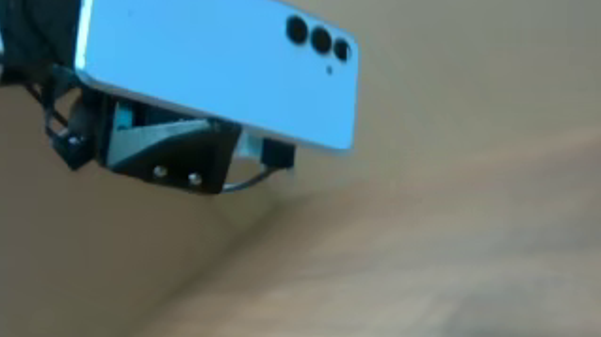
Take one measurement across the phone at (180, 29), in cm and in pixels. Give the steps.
True size ≈ 14.1 cm
Opposite edges: (81, 1), (356, 79)
Apparent size = √((356 - 81)² + (79 - 1)²) = 286 px
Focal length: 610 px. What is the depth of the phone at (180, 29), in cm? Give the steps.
Depth = focal length × true size / apparent size = 610 × 14.1 / 286 = 30.1 cm
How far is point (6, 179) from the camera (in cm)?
88.7
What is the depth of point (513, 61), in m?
0.682
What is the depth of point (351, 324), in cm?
58.1
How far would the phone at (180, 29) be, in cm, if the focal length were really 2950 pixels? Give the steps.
Depth = focal length × true size / apparent size = 2950 × 14.1 / 286 = 145.4 cm
